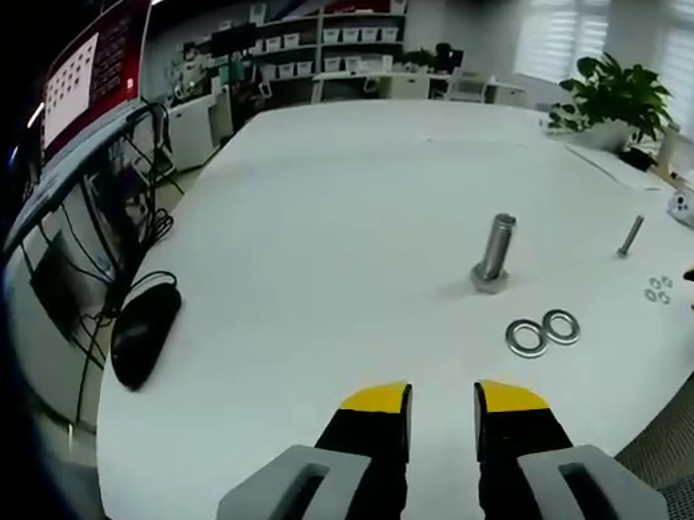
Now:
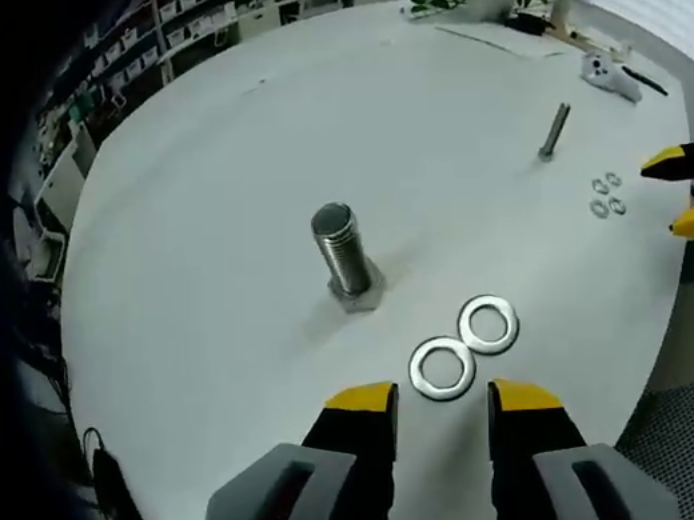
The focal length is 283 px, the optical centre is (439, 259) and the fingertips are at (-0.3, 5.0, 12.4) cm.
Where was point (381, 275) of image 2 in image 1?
[506, 275]
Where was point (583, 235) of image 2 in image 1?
[635, 308]
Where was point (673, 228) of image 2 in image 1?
out of view
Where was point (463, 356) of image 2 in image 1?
[542, 336]
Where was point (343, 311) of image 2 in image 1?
[474, 288]
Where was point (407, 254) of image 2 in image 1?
[521, 275]
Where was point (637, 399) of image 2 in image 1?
[640, 430]
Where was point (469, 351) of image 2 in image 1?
[546, 335]
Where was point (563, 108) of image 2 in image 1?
[639, 219]
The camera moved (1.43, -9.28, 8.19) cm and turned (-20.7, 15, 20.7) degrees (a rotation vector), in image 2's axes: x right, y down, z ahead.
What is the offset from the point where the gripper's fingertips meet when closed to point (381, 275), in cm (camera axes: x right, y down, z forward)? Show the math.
Match in image 1: (506, 275)
Lens distortion: small
Without the rotation = (506, 275) rotated by (20.7, -15, -20.7) degrees = (415, 160)
Parallax in y = 160 − 275 = -115 px
Pixels from centre = 160 − 259 = -99 px
Depth = (focal length × move down − pixels from centre × move ahead) ÷ parallax = (283 × (-9.28) − (-99) × 8.19) ÷ (-115) = (-2626.24 − (-810.81)) ÷ (-115) = -1815.43 ÷ (-115) = 15.8 cm
Right of the camera = (x − centre x) × depth ÷ focal length = (381 − 439) × 15.8 ÷ 283 = -3.2 cm
Down from the camera = (y − centre y) × depth ÷ focal length = (275 − 259) × 15.8 ÷ 283 = 0.9 cm
From the fingertips = (right, down, depth) − fingertips = (-3.2, 0.9, 15.8) − (-0.3, 5.0, 12.4) = (-2.9, -4.1, 3.4) cm
Is that point where the fingertips would close? no
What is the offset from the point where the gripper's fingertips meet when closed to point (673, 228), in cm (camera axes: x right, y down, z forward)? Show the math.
Match in image 1: out of view, so can't triangulate
Depth ≈ 14.9 cm
Right of the camera ≈ 16.6 cm
Down from the camera ≈ -2.2 cm
From the fingertips = (right, down, depth) − fingertips = (16.6, -2.2, 14.9) − (-0.3, 5.0, 12.4) = (16.9, -7.2, 2.5) cm
Is that point where the fingertips would close? no
